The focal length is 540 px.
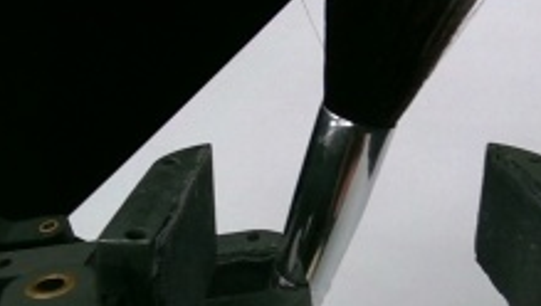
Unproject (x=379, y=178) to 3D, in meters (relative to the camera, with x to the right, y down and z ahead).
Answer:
(0.068, 0.016, 0.330)

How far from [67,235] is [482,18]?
1.185ft

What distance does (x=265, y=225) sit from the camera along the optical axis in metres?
0.35

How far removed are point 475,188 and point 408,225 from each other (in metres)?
0.04

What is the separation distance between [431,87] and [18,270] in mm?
307

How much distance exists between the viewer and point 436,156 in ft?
1.04

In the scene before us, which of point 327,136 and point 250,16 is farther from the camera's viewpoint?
point 250,16

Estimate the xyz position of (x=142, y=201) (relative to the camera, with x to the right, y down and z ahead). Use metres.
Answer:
(-0.019, 0.007, 0.082)

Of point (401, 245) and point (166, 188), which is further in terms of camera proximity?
point (401, 245)

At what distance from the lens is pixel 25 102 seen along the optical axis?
1.14 metres

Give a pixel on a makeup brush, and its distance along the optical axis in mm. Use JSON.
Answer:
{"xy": [396, 8], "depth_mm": 84}

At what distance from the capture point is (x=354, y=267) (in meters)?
0.29

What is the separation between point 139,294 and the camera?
71 mm

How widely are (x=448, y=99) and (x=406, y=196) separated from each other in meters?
0.09

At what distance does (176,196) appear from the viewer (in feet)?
0.27

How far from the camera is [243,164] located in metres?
0.42

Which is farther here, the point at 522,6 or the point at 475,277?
the point at 522,6

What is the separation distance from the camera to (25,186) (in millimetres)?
1167
